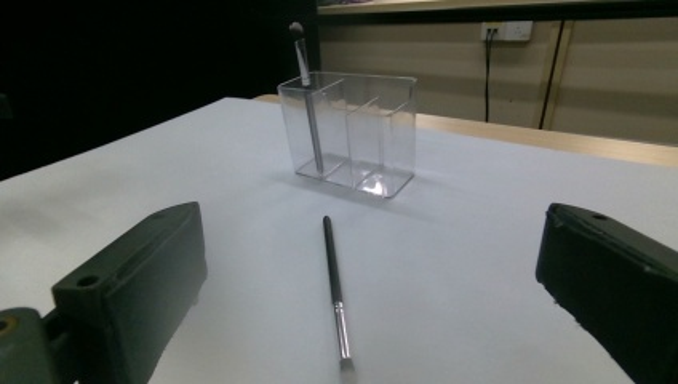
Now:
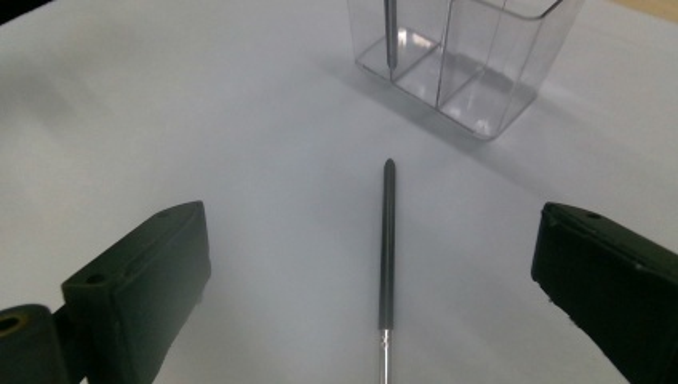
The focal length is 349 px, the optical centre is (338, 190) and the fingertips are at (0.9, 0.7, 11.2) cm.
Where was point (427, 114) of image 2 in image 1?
[348, 192]
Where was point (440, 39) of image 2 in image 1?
[348, 155]
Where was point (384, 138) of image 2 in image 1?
[321, 207]
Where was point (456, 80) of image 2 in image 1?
[363, 174]
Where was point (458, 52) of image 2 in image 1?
[359, 160]
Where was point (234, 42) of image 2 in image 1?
[203, 174]
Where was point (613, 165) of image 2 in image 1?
[468, 200]
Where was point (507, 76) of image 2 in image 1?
[393, 166]
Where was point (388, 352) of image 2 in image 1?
[343, 314]
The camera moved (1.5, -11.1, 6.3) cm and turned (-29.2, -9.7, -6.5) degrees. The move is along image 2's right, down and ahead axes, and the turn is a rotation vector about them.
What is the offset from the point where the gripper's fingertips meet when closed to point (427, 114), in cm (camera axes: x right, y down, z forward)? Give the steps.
Match in image 1: (348, 192)
Lens distortion: small
Corrected for the turn = (348, 192) rotated by (29.2, 9.7, 6.5) degrees = (426, 1)
Disparity in y = 1 - 114 = -113 px
Pixels from centre = 1 - 190 = -189 px
Depth = (focal length * move down - pixels from centre * move ahead) / disparity = (349 * (-11.1) - (-189) * 6.3) / (-113) = (-3873.9 - (-1190.7)) / (-113) = -2683.2 / (-113) = 23.7 cm
Right of the camera = (x - centre x) * depth / focal length = (427 - 338) * 23.7 / 349 = 6.0 cm
Down from the camera = (y - centre y) * depth / focal length = (114 - 190) * 23.7 / 349 = -5.2 cm
From the fingertips = (right, down, depth) - fingertips = (6.0, -5.2, 23.7) - (0.9, 0.7, 11.2) = (5.1, -5.9, 12.5) cm
Between the fingers? no
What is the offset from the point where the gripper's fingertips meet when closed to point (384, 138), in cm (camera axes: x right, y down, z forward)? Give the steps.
Match in image 1: (321, 207)
Lens distortion: small
Corrected for the turn = (321, 207) rotated by (29.2, 9.7, 6.5) degrees = (392, 17)
Disparity in y = 17 - 138 = -121 px
Pixels from centre = 17 - 190 = -173 px
Depth = (focal length * move down - pixels from centre * move ahead) / disparity = (349 * (-11.1) - (-173) * 6.3) / (-121) = (-3873.9 - (-1089.9)) / (-121) = -2784 / (-121) = 23.0 cm
Right of the camera = (x - centre x) * depth / focal length = (384 - 338) * 23.0 / 349 = 3.0 cm
Down from the camera = (y - centre y) * depth / focal length = (138 - 190) * 23.0 / 349 = -3.4 cm
From the fingertips = (right, down, depth) - fingertips = (3.0, -3.4, 23.0) - (0.9, 0.7, 11.2) = (2.1, -4.1, 11.8) cm
Between the fingers? no
